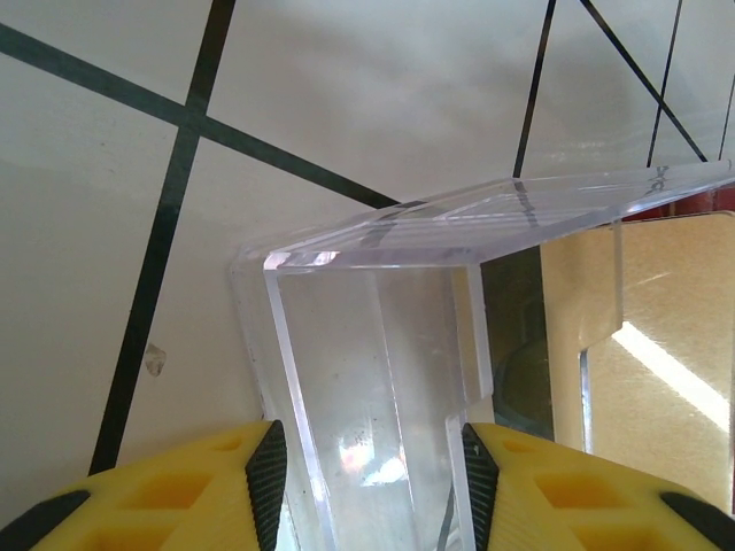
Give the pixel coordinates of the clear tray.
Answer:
(379,379)

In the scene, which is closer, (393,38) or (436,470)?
(393,38)

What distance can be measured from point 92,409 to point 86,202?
0.04 meters

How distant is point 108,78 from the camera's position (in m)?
0.07

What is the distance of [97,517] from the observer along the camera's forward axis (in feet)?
0.19

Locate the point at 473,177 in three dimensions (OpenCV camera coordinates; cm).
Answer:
(3.2, -3.0, 13.4)

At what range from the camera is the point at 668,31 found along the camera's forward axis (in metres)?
0.21

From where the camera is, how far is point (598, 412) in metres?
0.10

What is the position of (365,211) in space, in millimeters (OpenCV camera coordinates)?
(0, -16, 110)

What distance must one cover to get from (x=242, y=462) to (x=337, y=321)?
41 mm

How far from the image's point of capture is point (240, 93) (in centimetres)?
8.8

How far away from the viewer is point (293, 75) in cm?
9.5

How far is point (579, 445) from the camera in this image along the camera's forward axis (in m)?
0.10

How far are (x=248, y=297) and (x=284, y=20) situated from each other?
57mm

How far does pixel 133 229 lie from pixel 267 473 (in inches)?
1.93

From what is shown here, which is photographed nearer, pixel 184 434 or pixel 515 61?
pixel 184 434

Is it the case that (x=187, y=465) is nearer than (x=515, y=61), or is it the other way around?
(x=187, y=465)

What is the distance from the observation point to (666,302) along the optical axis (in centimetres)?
8.9
